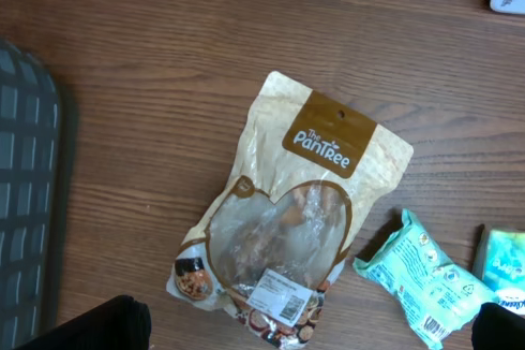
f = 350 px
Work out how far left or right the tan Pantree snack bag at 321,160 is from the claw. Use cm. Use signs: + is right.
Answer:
+1.3
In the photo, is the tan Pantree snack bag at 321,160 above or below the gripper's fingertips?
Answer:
Above
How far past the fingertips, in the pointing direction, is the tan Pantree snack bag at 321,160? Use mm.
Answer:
217
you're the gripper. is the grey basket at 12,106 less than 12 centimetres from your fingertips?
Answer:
No
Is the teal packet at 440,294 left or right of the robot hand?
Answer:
right
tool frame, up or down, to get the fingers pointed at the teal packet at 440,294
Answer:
down
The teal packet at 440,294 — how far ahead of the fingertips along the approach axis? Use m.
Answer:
0.169
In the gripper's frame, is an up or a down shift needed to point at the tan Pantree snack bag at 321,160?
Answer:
down
